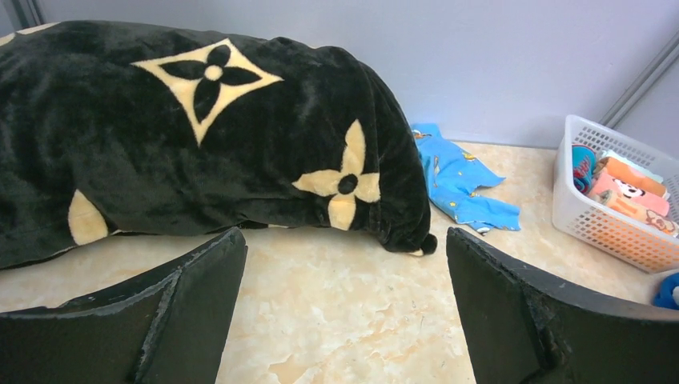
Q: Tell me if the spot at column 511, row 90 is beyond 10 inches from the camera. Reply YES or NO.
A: YES
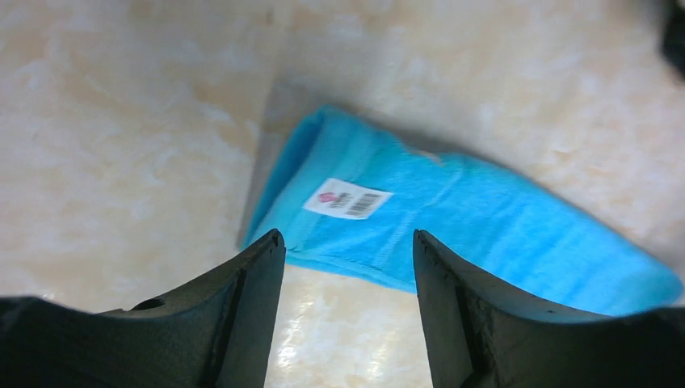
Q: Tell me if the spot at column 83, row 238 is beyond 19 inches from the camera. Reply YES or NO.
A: NO
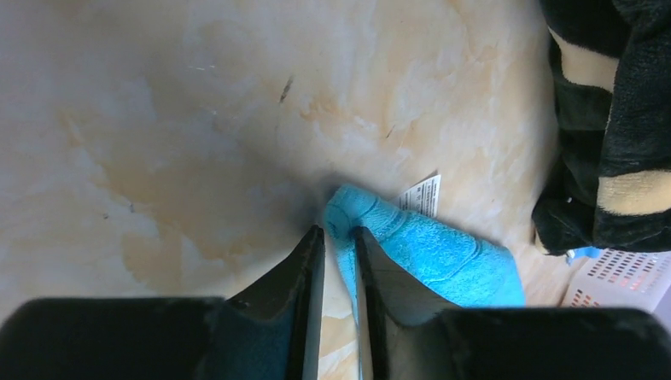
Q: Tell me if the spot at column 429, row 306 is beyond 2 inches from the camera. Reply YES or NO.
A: YES
